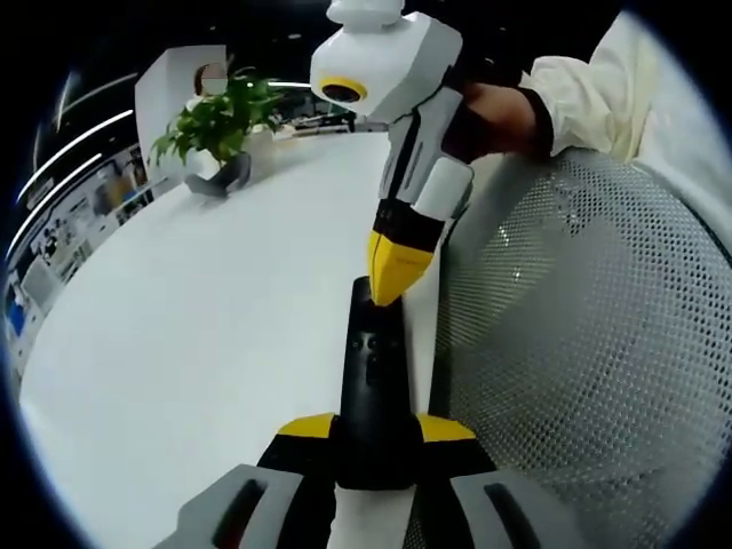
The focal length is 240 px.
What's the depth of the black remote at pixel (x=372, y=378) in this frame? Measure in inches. around 4.7 in
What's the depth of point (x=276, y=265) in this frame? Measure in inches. around 9.0 in
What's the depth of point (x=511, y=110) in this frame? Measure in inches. around 3.6 in
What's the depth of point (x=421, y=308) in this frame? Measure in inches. around 7.2 in
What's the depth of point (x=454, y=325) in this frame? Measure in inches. around 7.0 in
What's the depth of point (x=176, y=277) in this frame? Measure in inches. around 8.8 in
